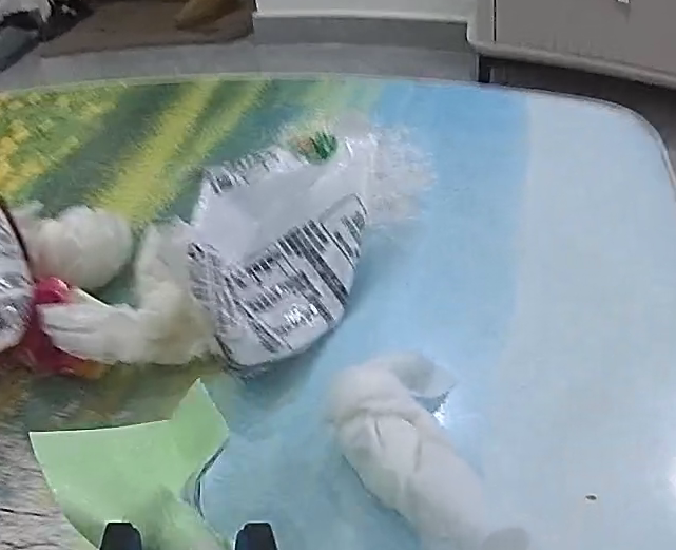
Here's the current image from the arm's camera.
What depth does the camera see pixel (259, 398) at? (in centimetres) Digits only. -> 23
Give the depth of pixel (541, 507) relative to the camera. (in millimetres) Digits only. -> 189
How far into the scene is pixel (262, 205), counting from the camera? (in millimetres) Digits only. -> 249
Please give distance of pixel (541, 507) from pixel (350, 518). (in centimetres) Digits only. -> 6
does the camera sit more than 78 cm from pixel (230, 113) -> no
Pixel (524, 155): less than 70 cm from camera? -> yes
